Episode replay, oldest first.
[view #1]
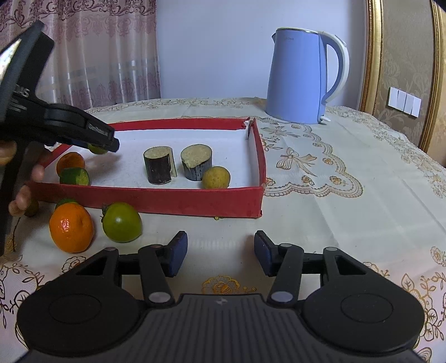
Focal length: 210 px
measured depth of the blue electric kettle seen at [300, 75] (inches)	15.6
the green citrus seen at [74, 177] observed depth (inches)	7.7
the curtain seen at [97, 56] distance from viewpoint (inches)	32.0
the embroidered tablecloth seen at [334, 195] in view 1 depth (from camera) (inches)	8.7
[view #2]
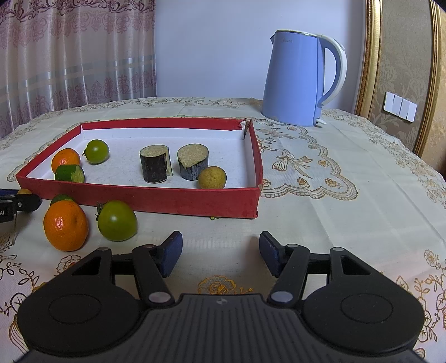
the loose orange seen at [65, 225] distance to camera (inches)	5.1
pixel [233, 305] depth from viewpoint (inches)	2.1
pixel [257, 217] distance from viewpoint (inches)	7.6
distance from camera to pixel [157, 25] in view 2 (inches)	40.0
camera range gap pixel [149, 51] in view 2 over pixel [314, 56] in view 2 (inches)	29.8
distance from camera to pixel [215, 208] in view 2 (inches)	7.2
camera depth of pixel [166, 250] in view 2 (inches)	3.7
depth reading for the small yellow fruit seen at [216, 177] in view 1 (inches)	8.1
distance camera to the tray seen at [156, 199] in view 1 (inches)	7.0
